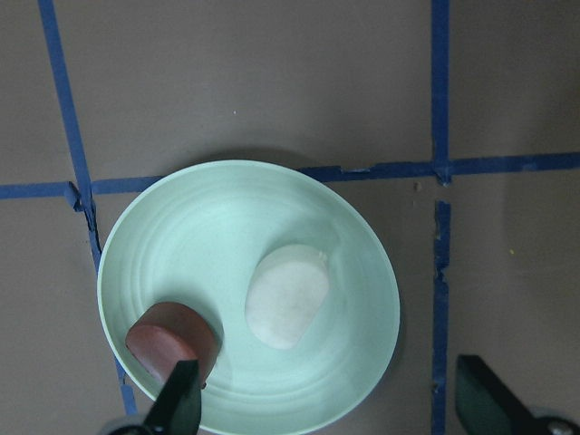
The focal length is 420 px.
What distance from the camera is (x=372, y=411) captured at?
31.5cm

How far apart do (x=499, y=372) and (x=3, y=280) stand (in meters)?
0.371

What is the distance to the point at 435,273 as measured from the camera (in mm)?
280

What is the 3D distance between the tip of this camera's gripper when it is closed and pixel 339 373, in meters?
0.148

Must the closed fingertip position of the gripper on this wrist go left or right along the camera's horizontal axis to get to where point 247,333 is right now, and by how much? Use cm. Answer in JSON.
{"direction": "left", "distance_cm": 4.5}

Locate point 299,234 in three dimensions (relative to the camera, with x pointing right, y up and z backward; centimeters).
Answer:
(0.5, -1.0, -27.9)

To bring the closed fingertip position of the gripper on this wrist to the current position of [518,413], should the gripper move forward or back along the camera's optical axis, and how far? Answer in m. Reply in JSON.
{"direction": "back", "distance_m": 0.050}

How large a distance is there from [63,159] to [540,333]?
1.130ft

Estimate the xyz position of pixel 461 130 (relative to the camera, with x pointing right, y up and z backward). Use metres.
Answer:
(0.102, 0.054, -0.254)

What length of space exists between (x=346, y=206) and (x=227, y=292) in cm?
10.9

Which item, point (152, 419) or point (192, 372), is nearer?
point (152, 419)

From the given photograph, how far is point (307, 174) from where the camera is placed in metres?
0.271

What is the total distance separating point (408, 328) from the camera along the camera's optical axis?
0.963 feet

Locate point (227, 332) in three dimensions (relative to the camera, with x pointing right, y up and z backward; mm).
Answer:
(-47, -82, -305)

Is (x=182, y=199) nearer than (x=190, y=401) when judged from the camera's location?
No

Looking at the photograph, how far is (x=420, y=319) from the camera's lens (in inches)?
11.43

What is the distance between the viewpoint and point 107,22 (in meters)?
0.258

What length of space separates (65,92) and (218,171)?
11.7 centimetres

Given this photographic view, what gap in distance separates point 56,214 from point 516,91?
310mm

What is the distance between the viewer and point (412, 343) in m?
0.296

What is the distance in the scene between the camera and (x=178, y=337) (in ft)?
0.886

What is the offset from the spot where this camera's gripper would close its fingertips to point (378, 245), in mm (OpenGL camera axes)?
(39, 42, -90)

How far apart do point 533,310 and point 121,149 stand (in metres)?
0.294

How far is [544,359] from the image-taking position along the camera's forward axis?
289mm

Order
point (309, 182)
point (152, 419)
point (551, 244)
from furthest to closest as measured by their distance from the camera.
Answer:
point (551, 244) > point (309, 182) > point (152, 419)

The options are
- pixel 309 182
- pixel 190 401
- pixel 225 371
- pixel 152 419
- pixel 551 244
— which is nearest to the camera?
pixel 152 419

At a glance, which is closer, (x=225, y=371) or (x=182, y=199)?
(x=182, y=199)
